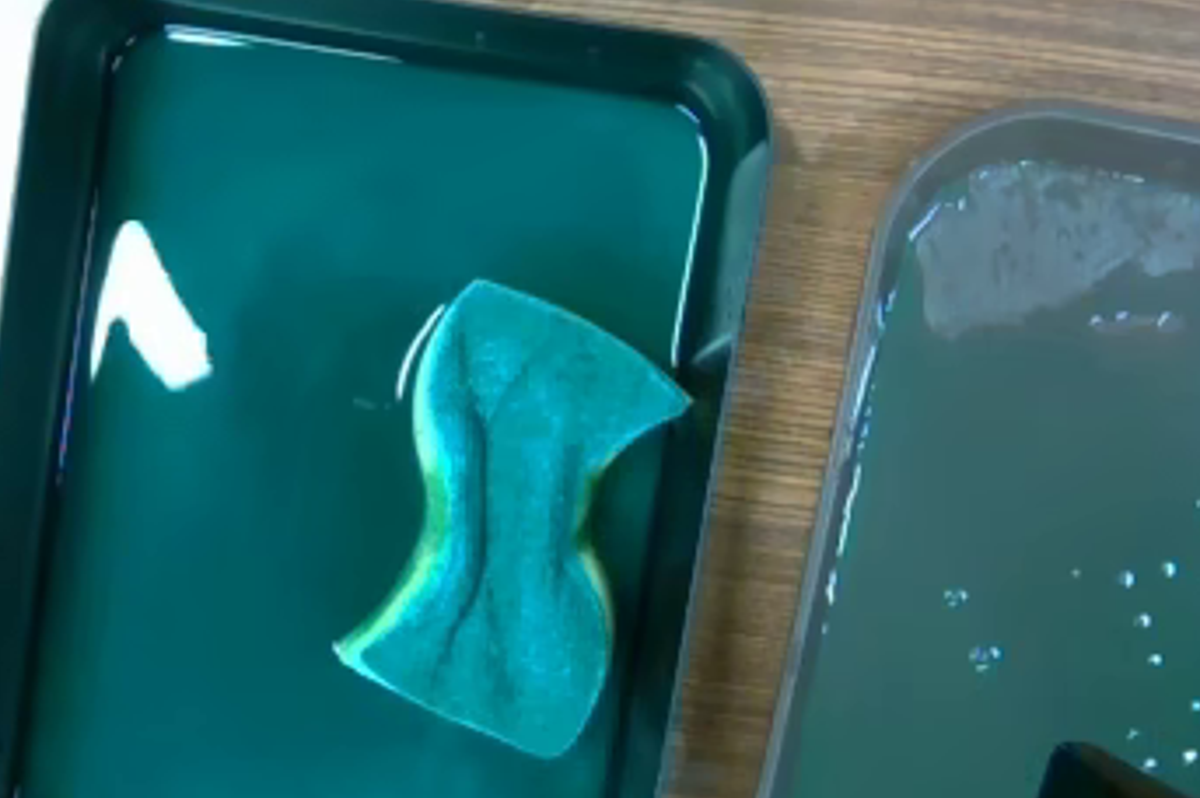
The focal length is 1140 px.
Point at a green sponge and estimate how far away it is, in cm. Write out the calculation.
Position in the image: (484, 642)
Edge pixels: (453, 719), (573, 316)
Size in pixels = √((573 - 453)² + (719 - 316)²) = 420 px
Physical size ≈ 11.1 cm
Distance = focal length · physical size / size in pixels = 1140 · 11.1 / 420 = 30.1 cm
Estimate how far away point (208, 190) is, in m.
0.324
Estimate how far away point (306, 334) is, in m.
0.326
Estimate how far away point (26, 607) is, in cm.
32.8
